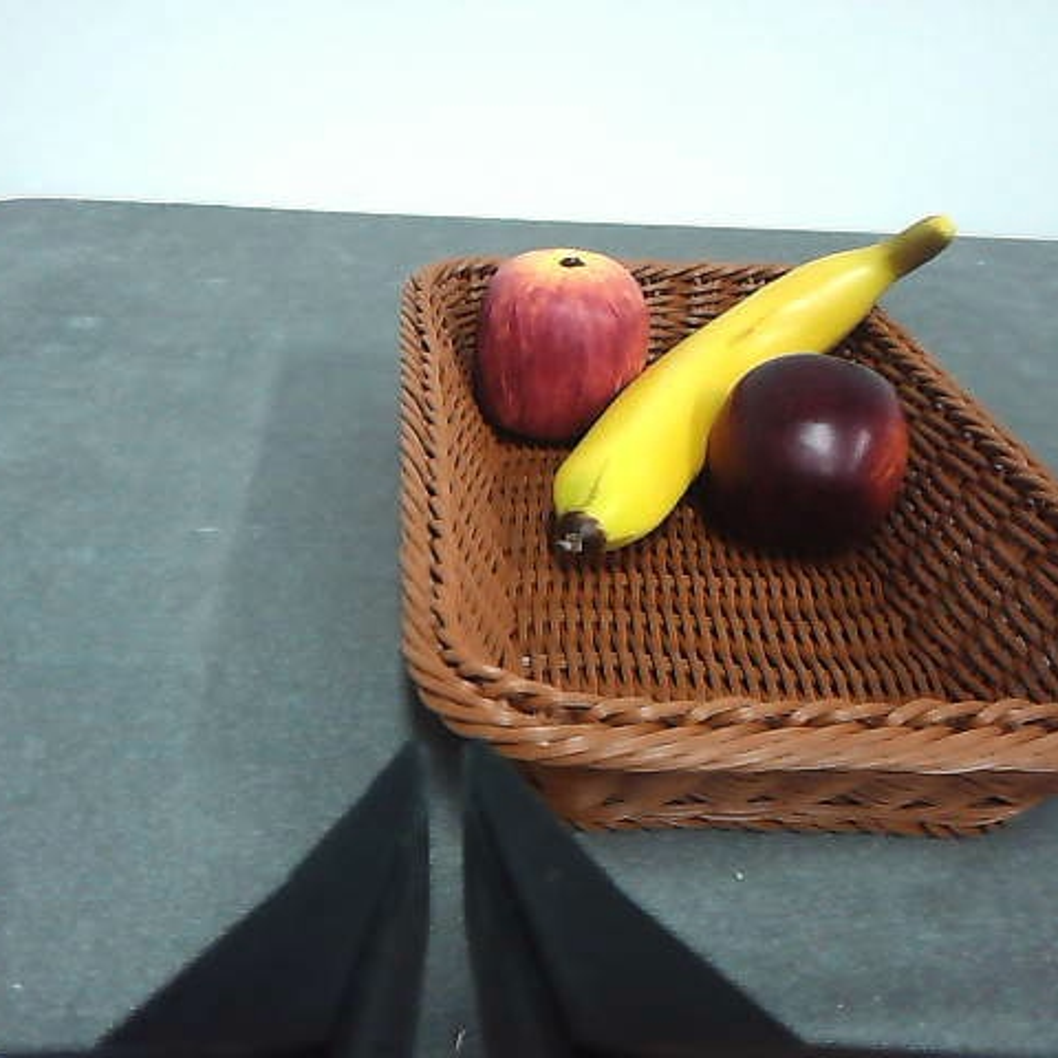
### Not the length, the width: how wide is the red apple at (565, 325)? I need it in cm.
Roughly 6.4 cm

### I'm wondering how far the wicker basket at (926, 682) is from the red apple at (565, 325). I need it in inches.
Roughly 6.7 in

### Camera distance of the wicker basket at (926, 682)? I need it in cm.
Roughly 30.1 cm

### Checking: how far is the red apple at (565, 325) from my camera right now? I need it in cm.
Roughly 36.9 cm

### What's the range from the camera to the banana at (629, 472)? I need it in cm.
Roughly 32.6 cm

